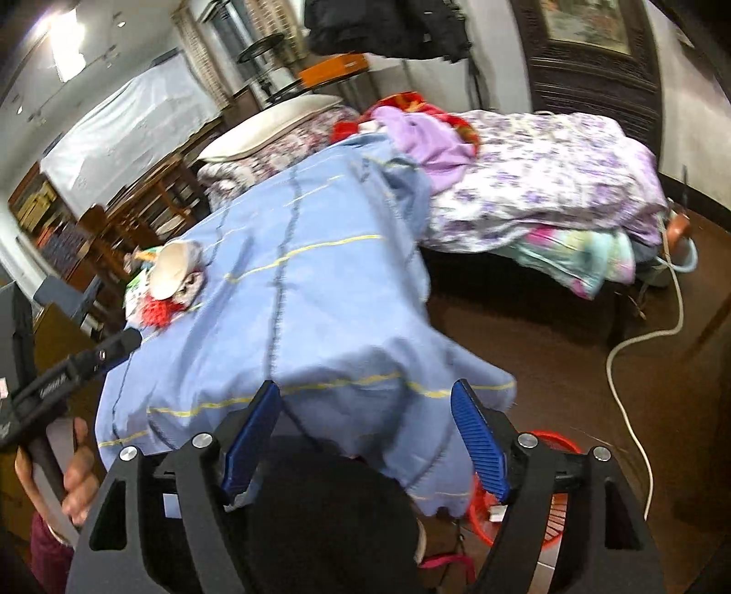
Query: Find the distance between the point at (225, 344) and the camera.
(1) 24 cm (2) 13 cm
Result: 1
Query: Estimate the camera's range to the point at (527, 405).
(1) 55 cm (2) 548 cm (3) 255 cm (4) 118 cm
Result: 1
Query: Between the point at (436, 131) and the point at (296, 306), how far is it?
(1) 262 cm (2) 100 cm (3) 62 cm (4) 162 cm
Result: 3
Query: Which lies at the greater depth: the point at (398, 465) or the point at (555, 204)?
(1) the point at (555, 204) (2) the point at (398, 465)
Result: 1
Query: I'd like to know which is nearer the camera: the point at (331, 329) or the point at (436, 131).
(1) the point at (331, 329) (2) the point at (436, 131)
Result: 1
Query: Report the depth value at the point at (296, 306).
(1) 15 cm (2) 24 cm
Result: 2
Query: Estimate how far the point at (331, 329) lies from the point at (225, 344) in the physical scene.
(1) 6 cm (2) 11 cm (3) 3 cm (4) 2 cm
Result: 2
